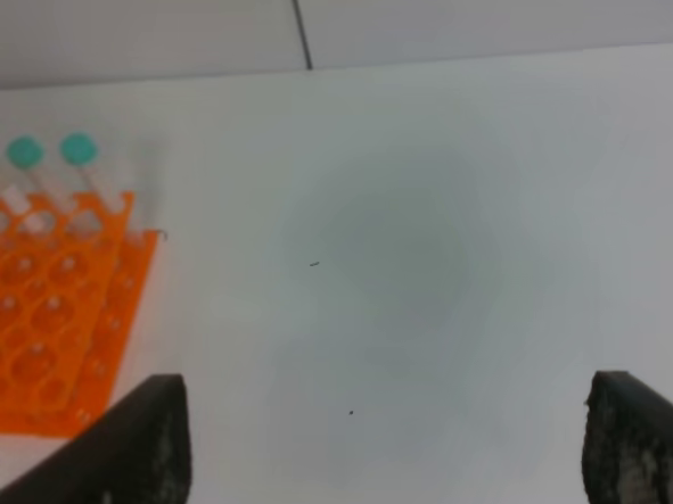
Q1. Before grasping the rack at column 56, row 322, should you move the gripper right? True or false?
A1. false

Q2. Along the direction of approach, how far does the rack at column 56, row 322 lie ahead of the tips? Use cm. Just the number.
A2. 29.2

